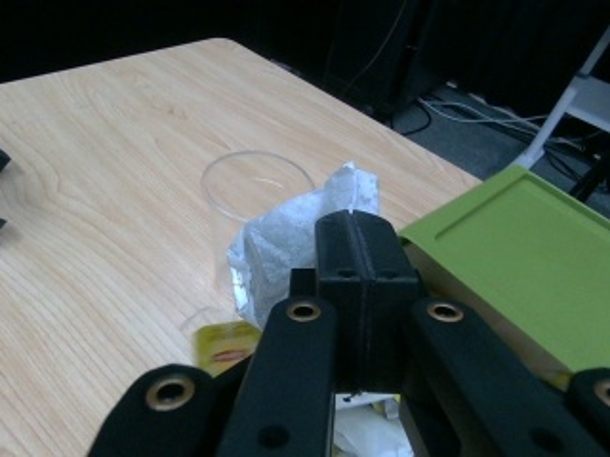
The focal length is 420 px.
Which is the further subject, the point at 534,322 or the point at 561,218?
the point at 561,218

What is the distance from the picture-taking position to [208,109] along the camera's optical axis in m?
0.488

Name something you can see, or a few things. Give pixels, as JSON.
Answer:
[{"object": "white tea bag", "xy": [290, 244]}, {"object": "clear glass", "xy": [256, 179]}]

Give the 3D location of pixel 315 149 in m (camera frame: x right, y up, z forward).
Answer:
(0.012, 0.089, 0.468)

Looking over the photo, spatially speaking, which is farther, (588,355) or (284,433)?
(588,355)

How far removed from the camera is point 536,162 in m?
1.795

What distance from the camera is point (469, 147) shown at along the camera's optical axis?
5.915ft

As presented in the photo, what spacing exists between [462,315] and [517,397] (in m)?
0.021

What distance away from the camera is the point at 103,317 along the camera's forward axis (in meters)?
0.278

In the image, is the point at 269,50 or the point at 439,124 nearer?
the point at 269,50

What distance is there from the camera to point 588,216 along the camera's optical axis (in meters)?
0.240

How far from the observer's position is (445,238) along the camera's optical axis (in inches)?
7.94

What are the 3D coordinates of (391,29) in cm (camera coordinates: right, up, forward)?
(30.8, 70.8, 146.3)

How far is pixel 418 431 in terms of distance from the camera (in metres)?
0.071

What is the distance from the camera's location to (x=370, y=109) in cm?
177.8

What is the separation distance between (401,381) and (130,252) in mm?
285

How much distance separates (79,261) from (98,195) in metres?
0.076

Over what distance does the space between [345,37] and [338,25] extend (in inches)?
1.96
